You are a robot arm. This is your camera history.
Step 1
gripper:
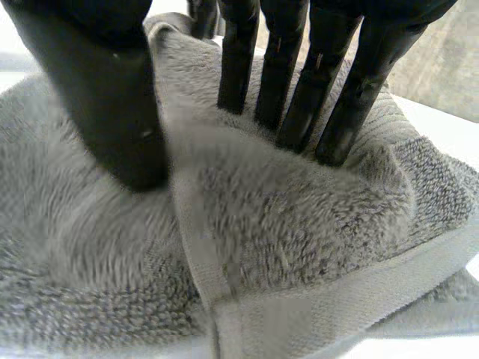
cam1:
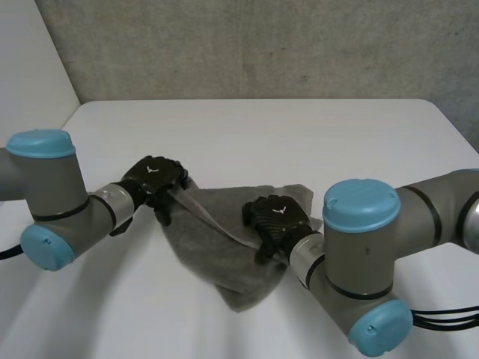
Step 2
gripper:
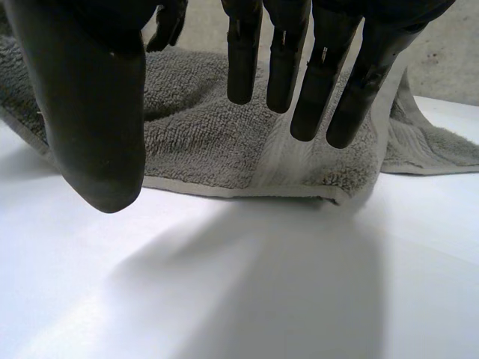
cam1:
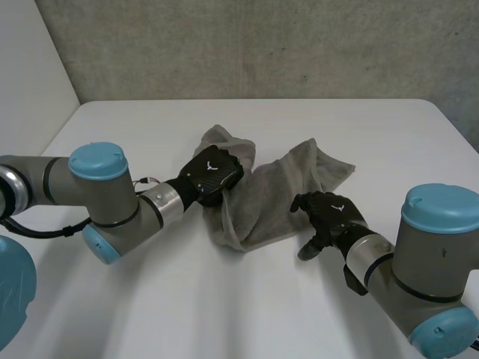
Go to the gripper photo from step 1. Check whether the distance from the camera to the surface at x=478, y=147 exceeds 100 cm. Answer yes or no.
no

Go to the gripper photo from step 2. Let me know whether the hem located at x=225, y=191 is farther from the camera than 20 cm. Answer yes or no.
yes

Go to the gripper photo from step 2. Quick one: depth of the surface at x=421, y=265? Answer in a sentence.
The range from the camera to the surface at x=421, y=265 is 23.5 cm.

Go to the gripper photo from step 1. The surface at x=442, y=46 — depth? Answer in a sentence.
The depth of the surface at x=442, y=46 is 54.9 cm.

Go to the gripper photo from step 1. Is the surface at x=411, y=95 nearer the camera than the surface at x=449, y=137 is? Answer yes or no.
no

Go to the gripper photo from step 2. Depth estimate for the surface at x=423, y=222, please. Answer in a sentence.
Along the camera's viewing axis, the surface at x=423, y=222 is 27.3 cm out.

